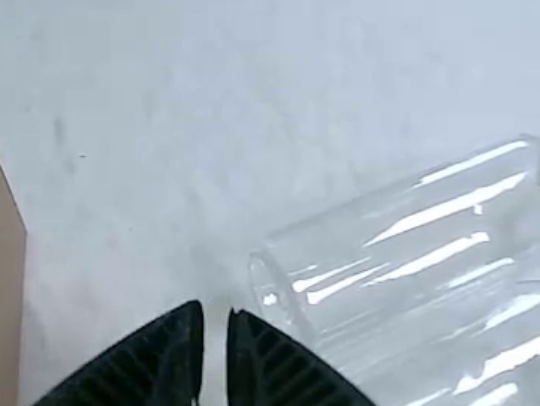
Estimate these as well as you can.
Query: What's the depth of pixel <453, 393> in this frame?
Result: 0.196 meters
Query: From the camera, how far is pixel <512, 99>?
Result: 0.261 meters
Query: how far away is pixel <380, 262> from the camera in this shot
Result: 0.218 meters
Query: From the camera, how far is pixel <385, 345>?
Result: 0.203 meters
Query: Need depth of pixel <305, 191> from the camera.
Result: 0.232 meters
Query: Tell me the distance from the viewpoint to pixel <510, 201>.
Result: 0.235 meters
Query: What's the z-distance of pixel <77, 111> from the camera?
Result: 0.244 meters
